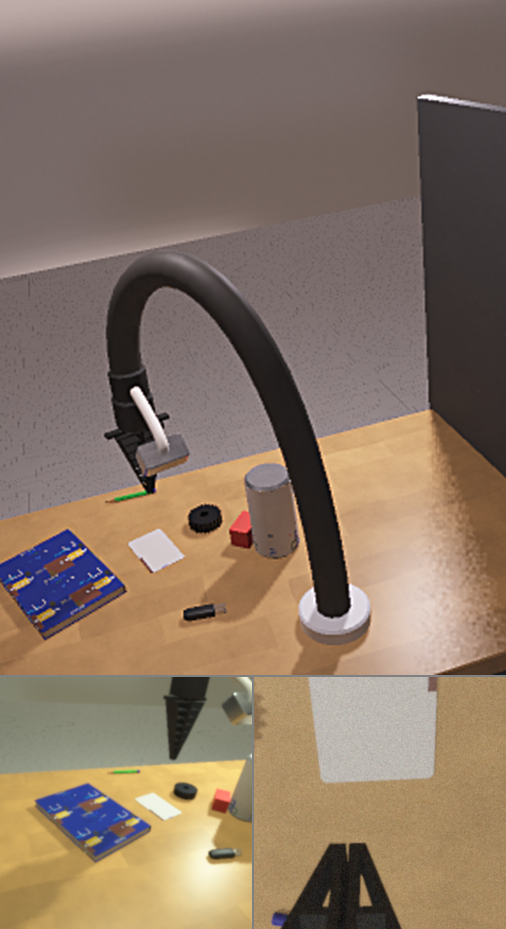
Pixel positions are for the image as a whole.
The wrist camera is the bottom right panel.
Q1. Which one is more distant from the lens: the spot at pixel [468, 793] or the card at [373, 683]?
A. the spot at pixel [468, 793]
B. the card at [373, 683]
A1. A. the spot at pixel [468, 793]

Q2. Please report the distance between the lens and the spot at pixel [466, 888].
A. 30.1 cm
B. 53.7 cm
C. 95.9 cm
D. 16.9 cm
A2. A. 30.1 cm

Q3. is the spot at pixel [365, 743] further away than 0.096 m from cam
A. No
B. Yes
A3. B. Yes

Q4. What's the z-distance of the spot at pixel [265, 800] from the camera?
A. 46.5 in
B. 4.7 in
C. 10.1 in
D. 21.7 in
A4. C. 10.1 in

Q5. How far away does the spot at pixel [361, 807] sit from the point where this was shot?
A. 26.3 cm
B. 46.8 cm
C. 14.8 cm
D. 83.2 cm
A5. A. 26.3 cm

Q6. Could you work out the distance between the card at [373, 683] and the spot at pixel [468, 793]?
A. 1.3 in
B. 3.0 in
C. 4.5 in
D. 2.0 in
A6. B. 3.0 in

